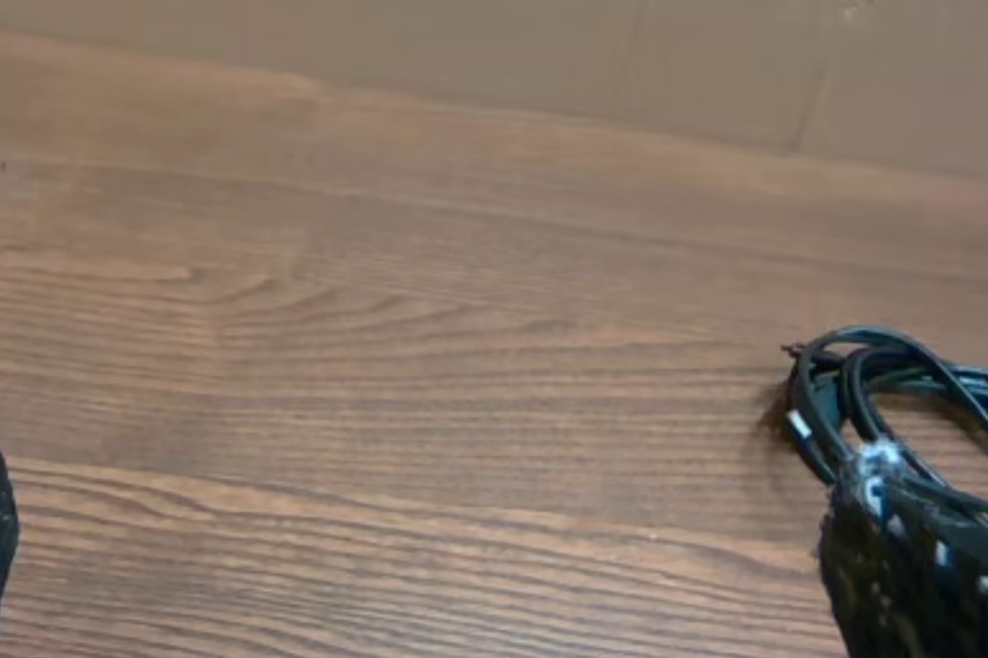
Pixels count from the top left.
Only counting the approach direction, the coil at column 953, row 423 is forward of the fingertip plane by 23 centimetres.
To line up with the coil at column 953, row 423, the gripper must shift right.
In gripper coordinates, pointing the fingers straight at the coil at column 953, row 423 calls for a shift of 24 centimetres right and 19 centimetres down.
